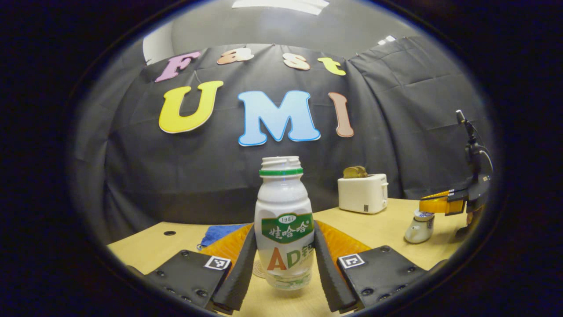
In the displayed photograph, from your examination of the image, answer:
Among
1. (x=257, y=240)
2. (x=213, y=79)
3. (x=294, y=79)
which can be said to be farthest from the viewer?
(x=294, y=79)

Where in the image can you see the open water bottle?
(284,228)

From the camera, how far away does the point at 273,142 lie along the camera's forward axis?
0.600 metres

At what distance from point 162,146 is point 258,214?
25.80 inches

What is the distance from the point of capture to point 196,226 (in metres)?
0.480

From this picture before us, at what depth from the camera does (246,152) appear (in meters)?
0.568

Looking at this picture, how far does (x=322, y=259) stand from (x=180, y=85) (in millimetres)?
898

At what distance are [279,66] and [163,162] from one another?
83.4 cm

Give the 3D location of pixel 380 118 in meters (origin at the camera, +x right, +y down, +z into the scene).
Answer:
(0.693, -0.354, 0.817)

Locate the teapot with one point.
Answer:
(418,228)

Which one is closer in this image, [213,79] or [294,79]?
[213,79]

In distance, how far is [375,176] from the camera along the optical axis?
499mm

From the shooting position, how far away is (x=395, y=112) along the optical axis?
739 mm

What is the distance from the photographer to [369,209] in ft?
1.558

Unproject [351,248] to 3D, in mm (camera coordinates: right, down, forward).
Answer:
(48, 71, 75)

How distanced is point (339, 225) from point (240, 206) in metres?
0.404

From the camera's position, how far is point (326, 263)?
0.064 metres

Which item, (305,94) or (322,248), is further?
(305,94)

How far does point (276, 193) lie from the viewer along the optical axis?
10.7 centimetres
